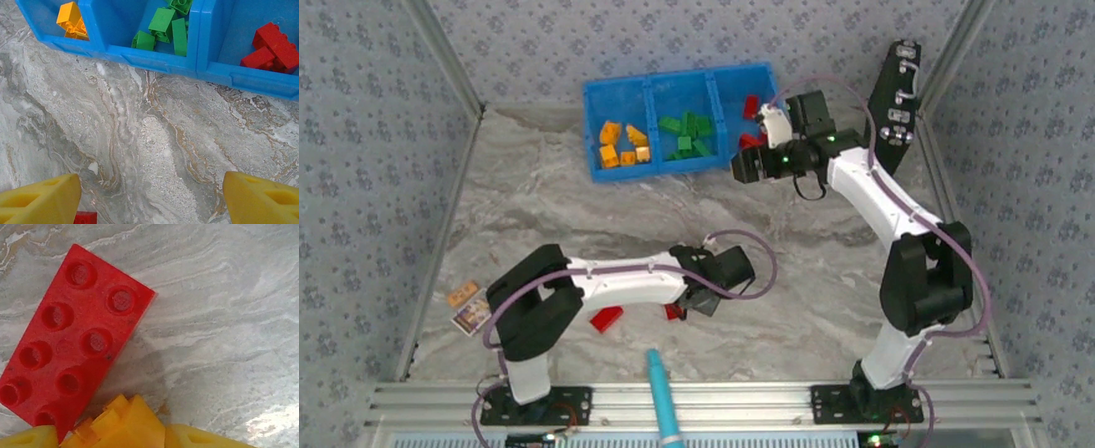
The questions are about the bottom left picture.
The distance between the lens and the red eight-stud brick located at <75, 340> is 100mm.
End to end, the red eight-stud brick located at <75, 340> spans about 62mm.
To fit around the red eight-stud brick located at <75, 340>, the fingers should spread 32mm.
